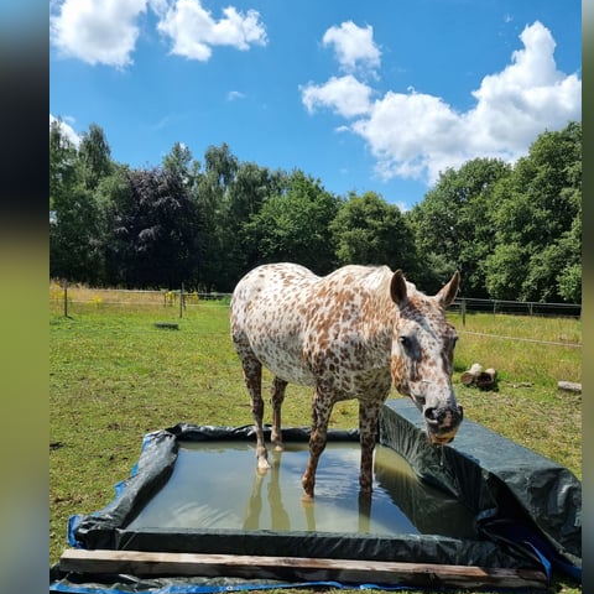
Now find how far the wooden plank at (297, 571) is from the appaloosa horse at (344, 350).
1.39 meters

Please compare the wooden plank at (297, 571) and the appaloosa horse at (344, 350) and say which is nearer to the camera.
The wooden plank

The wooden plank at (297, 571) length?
2.78 meters

